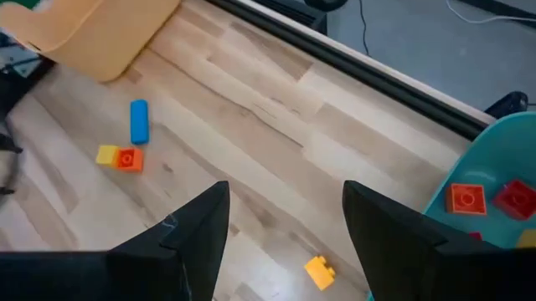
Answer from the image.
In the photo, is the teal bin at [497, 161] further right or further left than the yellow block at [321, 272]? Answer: right
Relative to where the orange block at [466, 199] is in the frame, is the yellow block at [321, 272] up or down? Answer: down
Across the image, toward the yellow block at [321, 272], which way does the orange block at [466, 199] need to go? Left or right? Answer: left
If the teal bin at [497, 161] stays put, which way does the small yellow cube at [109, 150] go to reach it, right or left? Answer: right
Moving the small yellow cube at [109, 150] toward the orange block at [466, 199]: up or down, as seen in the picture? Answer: down
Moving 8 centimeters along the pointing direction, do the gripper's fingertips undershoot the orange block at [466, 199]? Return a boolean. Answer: true
